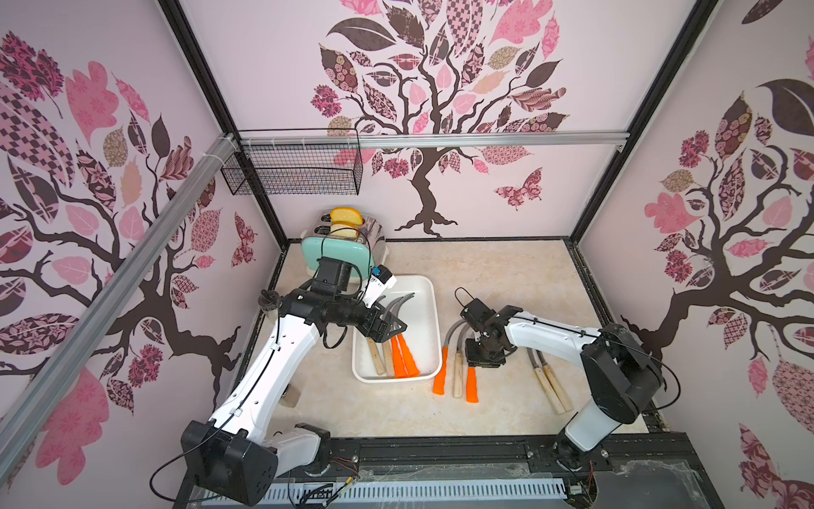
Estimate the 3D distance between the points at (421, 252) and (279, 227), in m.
0.560
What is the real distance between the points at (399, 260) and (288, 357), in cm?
74.5
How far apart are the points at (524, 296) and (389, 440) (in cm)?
62.5
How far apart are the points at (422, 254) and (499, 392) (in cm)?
56.9
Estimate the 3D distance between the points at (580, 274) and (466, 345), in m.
0.604
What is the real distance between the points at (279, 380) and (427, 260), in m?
0.792
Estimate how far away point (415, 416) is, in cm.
82.2
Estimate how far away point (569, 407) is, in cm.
81.7
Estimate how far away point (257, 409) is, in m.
0.414
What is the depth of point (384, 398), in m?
0.855
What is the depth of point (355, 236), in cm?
100.4
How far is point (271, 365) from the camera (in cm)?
45.1
